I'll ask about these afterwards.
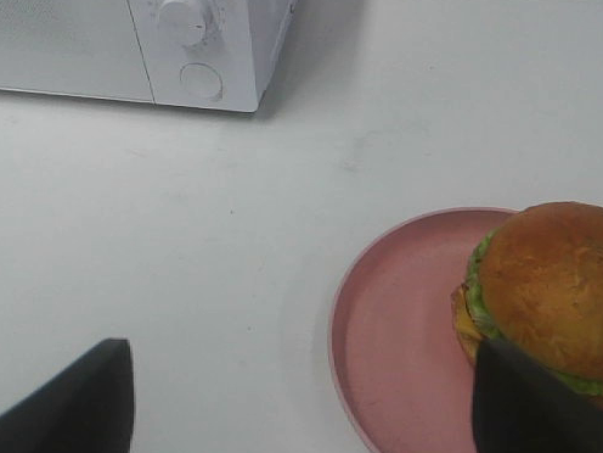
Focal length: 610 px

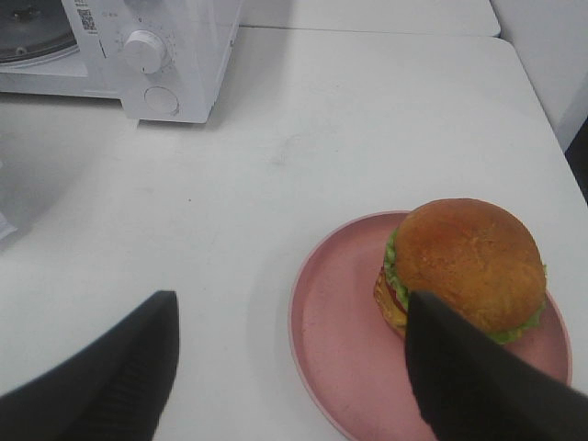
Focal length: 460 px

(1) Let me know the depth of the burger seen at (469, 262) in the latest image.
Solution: 28.7cm or so.
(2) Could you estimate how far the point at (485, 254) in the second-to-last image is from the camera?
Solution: About 34.5cm.
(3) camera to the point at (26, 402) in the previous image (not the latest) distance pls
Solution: Roughly 8.8cm from the viewpoint.
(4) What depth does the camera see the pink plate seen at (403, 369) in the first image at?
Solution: The depth is 37.5cm.
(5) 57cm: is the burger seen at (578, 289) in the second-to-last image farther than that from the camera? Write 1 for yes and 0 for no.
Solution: 0
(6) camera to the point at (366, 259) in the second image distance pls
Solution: Approximately 40.3cm.
